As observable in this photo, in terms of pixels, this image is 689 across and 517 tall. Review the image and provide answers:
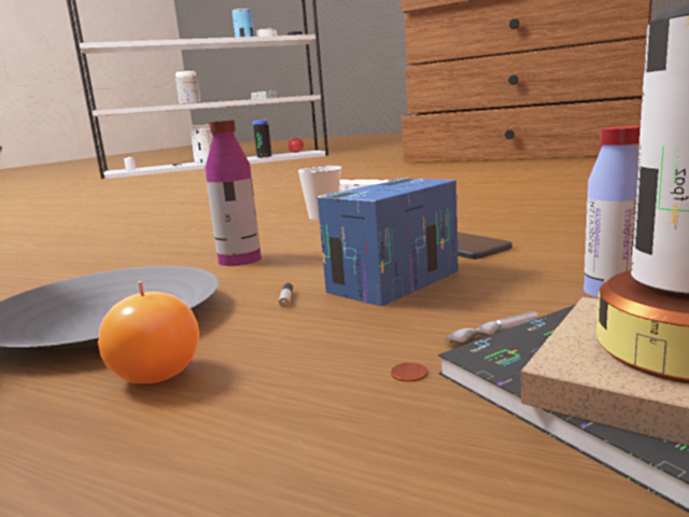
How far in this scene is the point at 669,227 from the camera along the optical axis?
0.26 m

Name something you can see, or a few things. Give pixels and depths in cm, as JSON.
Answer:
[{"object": "cup", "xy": [319, 185], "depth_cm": 88.4}, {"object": "coin", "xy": [409, 372], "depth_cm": 35.5}, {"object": "box", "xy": [389, 238], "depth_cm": 47.7}]

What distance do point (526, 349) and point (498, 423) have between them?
70 millimetres

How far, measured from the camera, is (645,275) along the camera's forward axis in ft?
0.90

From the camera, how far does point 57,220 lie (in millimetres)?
1128

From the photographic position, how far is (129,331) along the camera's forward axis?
0.34 metres

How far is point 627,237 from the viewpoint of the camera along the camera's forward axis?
441mm

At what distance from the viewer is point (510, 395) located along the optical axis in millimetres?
301

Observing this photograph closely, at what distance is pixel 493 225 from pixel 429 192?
0.931 feet

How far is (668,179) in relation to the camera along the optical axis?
253mm

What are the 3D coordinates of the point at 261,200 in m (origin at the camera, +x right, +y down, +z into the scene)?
(-0.181, -0.125, 1.170)

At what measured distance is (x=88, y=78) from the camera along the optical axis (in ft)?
6.86

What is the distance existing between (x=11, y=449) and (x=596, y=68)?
154.1 cm

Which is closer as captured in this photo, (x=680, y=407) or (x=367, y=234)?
(x=680, y=407)

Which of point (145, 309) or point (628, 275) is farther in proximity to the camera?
point (145, 309)

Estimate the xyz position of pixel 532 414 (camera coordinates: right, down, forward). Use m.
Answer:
(0.101, 0.084, 0.289)

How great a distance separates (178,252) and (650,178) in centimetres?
62.2

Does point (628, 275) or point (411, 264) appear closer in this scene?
point (628, 275)
